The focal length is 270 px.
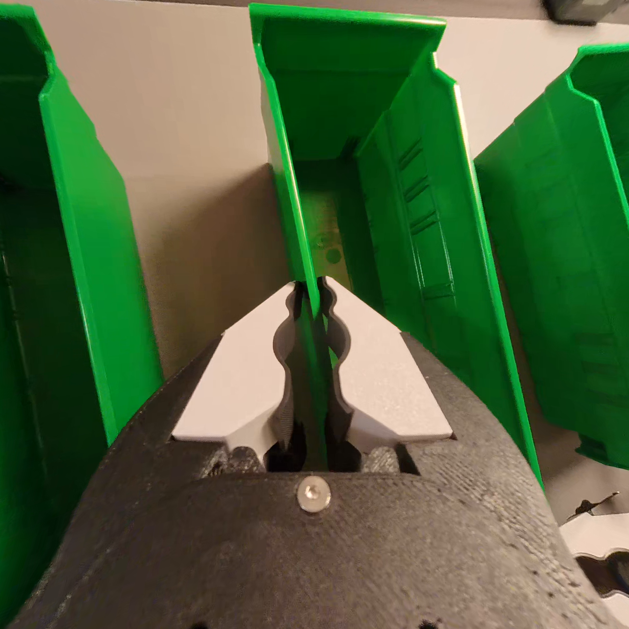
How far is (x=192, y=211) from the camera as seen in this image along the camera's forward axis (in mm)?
208

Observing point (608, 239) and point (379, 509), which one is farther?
point (608, 239)

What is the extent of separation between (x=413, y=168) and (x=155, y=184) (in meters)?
0.186

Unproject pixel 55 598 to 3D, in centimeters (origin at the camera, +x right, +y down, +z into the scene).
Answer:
(-4.0, 4.4, 4.2)

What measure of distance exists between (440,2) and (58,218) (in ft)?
1.314

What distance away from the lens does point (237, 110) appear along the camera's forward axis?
219 millimetres

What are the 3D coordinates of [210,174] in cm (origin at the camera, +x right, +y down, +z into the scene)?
(-8.2, -11.0, 21.2)

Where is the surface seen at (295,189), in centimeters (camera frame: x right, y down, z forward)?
(-0.9, -5.8, 12.6)

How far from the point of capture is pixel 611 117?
0.219m

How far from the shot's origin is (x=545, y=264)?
219mm

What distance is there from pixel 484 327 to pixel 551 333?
0.139 metres

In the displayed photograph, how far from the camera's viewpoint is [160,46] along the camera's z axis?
8.17 inches

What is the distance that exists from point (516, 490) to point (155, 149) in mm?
271

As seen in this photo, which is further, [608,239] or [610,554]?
[610,554]

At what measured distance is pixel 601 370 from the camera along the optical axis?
20.6 centimetres

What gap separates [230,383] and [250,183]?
0.191 metres

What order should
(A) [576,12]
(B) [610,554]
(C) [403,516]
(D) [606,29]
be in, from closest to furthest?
(C) [403,516] < (B) [610,554] < (A) [576,12] < (D) [606,29]

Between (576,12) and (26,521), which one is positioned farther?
(576,12)

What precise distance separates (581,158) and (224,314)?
26.6 centimetres

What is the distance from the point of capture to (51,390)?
7.04 inches

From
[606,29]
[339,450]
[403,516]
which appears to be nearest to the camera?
[403,516]

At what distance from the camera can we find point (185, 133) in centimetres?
20.9

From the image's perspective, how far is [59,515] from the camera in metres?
0.176
